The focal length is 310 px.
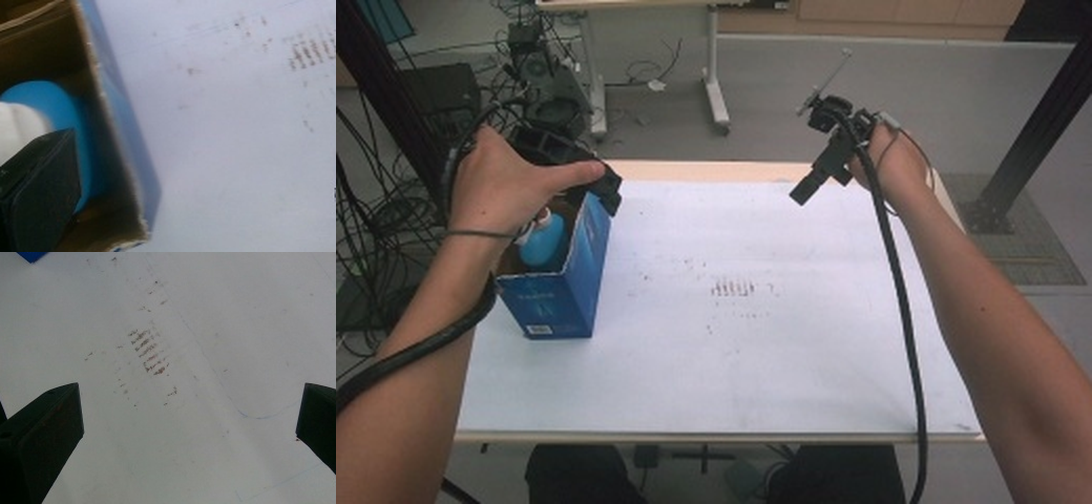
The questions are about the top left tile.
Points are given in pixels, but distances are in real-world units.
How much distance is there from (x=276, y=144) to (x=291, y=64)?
0.303 ft

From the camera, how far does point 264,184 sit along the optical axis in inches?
13.57

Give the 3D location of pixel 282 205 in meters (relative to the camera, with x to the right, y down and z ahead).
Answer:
(0.129, 0.090, 0.344)

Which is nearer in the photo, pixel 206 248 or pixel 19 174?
pixel 19 174

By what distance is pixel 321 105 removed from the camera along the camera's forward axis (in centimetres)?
34.6

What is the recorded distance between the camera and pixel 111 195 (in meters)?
0.331

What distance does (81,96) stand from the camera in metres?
0.344

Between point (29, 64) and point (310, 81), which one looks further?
point (310, 81)

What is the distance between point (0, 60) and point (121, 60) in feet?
0.467

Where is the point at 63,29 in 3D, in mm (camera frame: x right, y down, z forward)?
(-74, -69, 220)

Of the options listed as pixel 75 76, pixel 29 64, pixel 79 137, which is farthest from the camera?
pixel 75 76

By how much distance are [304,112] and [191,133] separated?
13.0 centimetres

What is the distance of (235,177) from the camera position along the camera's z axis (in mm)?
345

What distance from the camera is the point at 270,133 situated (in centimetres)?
34.6

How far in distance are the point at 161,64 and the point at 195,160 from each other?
0.373ft

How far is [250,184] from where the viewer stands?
0.345 m

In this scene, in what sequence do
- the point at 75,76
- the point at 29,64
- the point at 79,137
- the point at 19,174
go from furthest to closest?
the point at 75,76 > the point at 29,64 > the point at 79,137 > the point at 19,174

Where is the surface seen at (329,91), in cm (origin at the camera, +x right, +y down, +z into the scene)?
(18.5, -3.9, 34.6)

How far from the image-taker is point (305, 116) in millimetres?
346

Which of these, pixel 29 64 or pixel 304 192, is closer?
pixel 29 64

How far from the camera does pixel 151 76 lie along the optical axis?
34.8 cm

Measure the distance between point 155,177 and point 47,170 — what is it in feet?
0.896

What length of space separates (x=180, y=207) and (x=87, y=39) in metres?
0.225
